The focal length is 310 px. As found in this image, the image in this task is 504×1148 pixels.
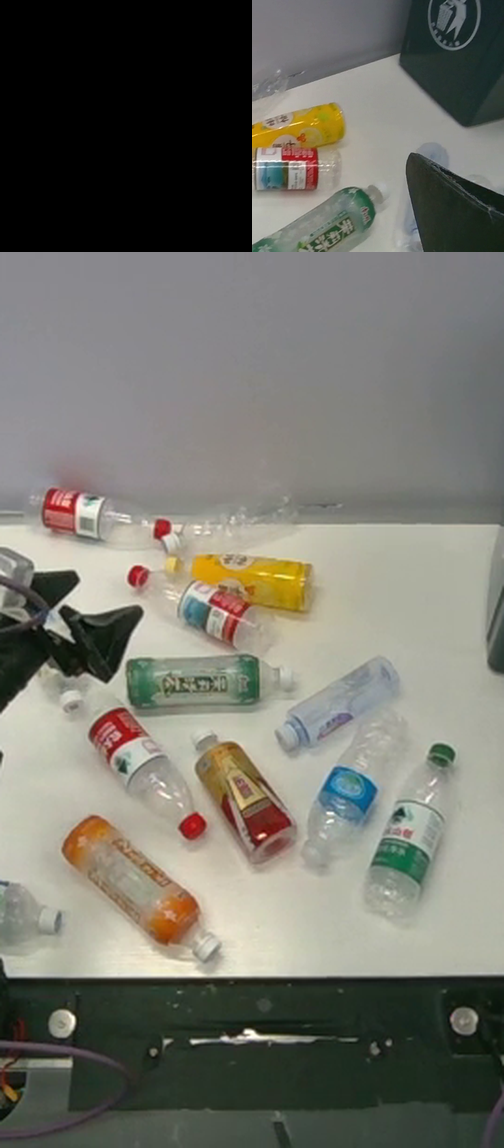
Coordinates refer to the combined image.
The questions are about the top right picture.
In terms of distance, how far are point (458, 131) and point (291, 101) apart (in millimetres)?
347

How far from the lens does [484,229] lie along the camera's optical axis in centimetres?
8.2

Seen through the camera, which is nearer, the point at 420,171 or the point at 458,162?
the point at 420,171

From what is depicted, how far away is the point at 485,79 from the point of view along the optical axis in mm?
594

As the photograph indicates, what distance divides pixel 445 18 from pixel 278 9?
1.054ft

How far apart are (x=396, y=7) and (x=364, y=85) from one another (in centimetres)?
23.0

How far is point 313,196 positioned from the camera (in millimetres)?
466

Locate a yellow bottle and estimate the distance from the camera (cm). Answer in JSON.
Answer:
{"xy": [294, 127], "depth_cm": 48.0}

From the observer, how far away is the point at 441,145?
62.5 cm

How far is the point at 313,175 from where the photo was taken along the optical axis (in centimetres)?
43.6

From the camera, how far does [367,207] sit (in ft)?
1.339

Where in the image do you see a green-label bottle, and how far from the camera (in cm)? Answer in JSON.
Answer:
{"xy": [312, 237], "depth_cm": 35.6}

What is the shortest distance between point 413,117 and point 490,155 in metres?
0.163

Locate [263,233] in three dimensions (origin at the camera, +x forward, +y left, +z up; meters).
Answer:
(0.402, 0.157, -0.148)

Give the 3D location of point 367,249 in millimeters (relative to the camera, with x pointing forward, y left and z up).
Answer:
(428, 16, -169)

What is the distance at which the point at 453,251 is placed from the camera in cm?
10.0

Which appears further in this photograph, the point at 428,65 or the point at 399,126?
the point at 428,65

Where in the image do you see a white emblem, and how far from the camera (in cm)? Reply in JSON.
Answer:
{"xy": [455, 13], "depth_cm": 60.2}

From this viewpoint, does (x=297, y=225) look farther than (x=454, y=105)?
No

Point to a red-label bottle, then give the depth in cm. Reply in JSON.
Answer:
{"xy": [287, 168], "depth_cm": 42.3}

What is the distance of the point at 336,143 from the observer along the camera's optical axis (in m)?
0.558
